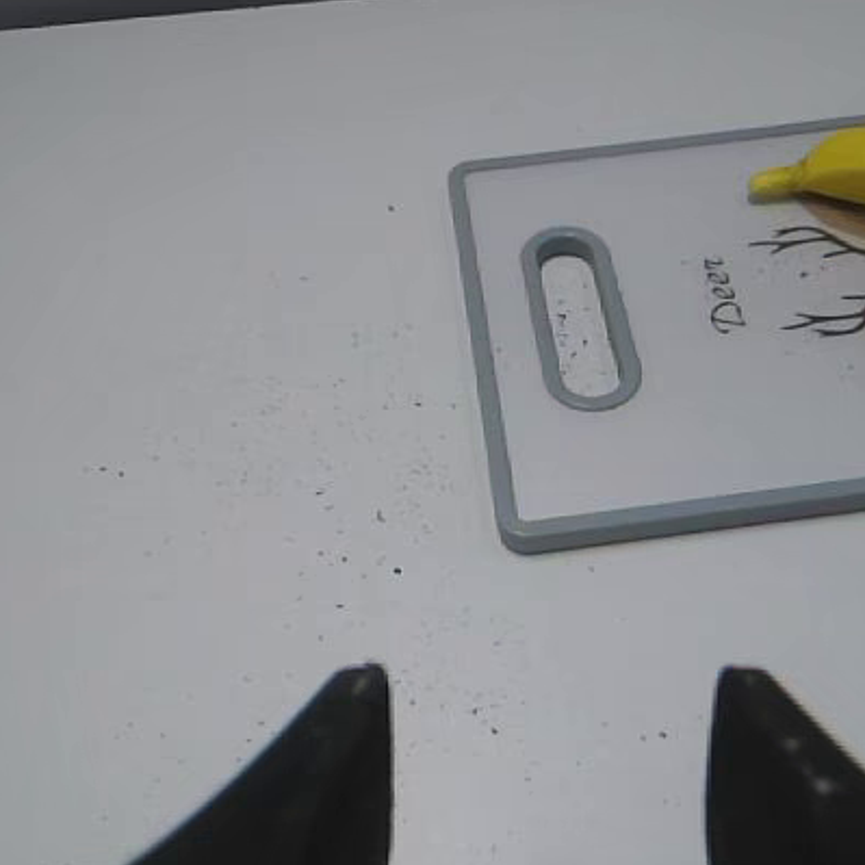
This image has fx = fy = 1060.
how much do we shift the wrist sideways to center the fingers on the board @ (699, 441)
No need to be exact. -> 6 cm to the right
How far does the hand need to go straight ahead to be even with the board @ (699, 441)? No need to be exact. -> 29 cm
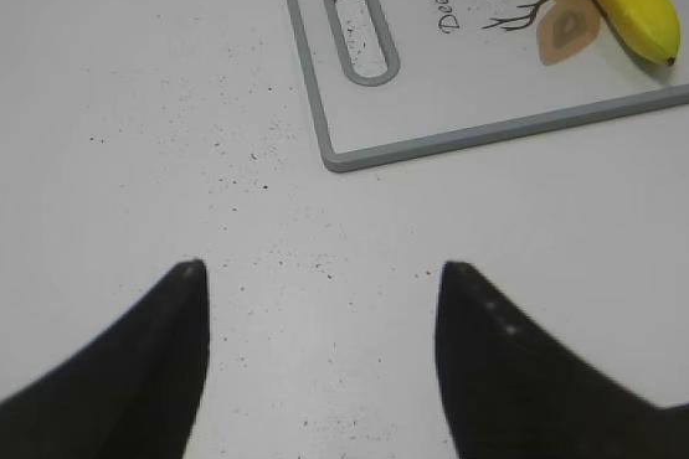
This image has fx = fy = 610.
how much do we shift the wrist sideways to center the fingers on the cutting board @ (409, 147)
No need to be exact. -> 6 cm to the right
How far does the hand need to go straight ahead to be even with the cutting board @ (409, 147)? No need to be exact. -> 26 cm
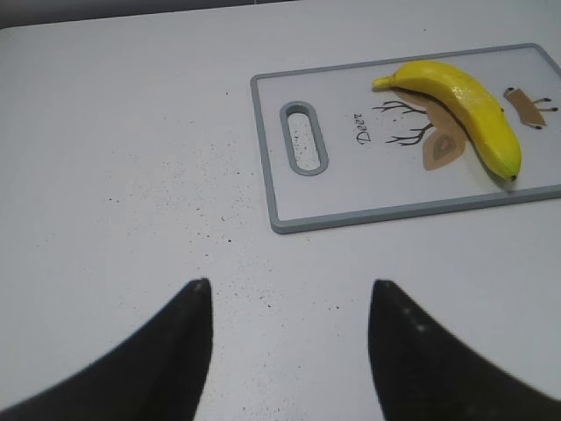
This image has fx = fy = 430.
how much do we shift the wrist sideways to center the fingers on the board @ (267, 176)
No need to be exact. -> 2 cm to the left
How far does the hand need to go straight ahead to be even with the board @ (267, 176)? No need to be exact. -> 31 cm
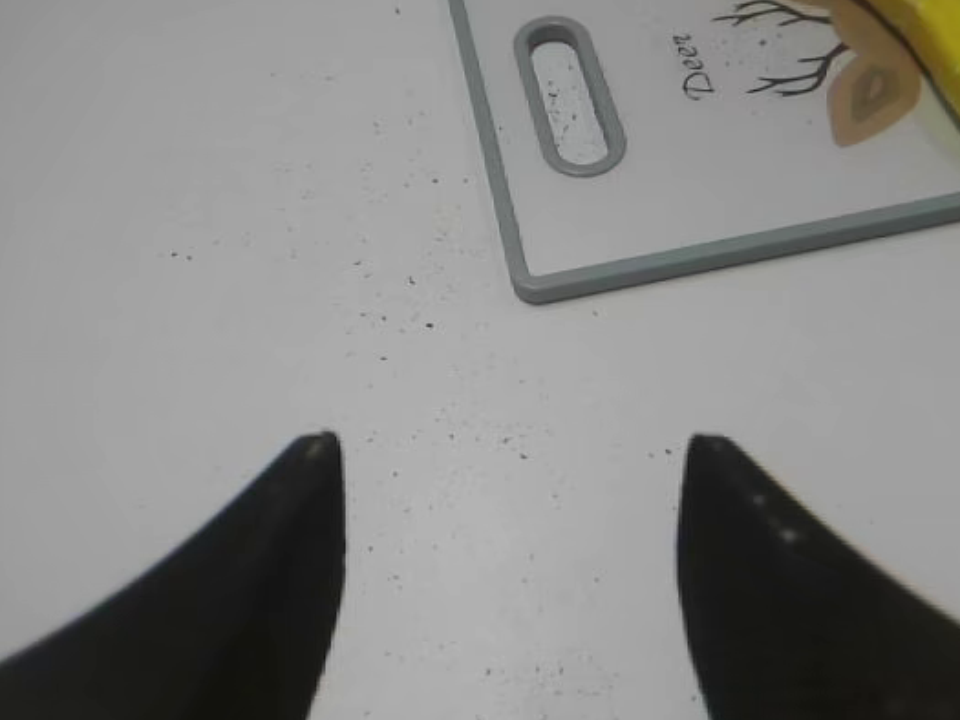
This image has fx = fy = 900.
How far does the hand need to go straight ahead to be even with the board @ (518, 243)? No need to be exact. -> 28 cm
